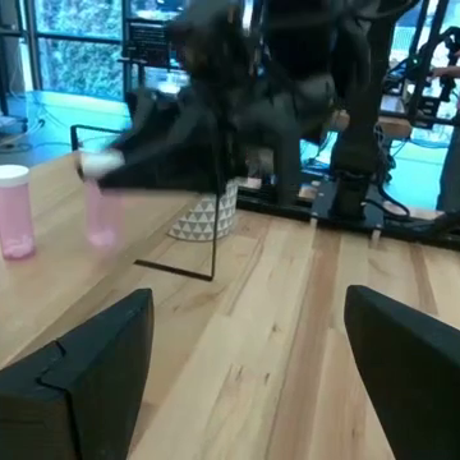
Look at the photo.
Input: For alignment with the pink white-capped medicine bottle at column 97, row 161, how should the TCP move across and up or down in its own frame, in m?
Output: The end effector points straight at the pink white-capped medicine bottle at column 97, row 161 after shifting 0.083 m to the left and 0.009 m up.
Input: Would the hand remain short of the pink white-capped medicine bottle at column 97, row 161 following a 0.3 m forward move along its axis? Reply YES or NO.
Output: NO
